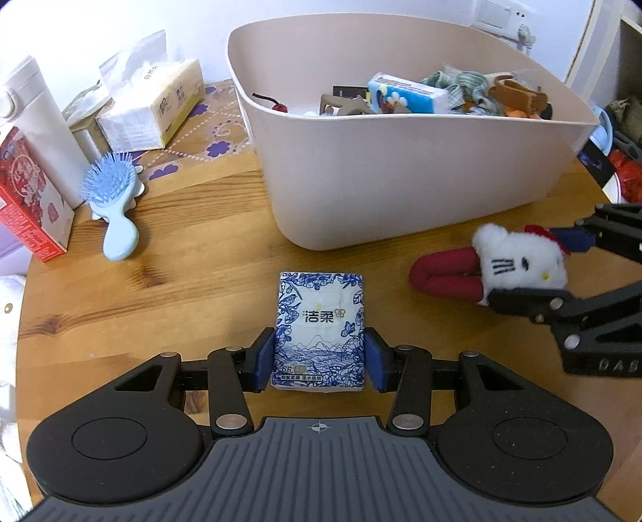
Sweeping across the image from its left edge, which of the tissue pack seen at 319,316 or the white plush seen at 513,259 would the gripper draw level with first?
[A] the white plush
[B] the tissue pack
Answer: B
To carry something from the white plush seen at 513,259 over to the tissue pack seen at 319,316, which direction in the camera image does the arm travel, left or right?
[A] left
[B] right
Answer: A
